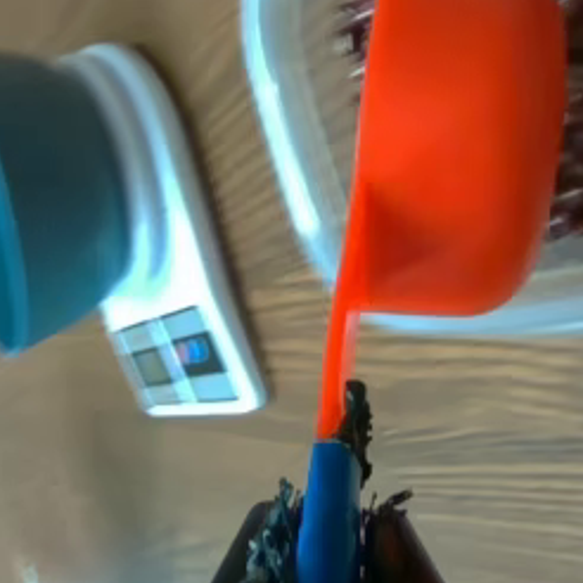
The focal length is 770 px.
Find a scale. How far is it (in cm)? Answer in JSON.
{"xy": [174, 323], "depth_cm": 43.5}
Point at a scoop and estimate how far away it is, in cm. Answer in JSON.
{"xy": [463, 93], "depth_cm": 11.2}
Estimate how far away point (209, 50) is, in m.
0.38
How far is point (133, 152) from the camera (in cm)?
38.8
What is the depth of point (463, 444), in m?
0.30
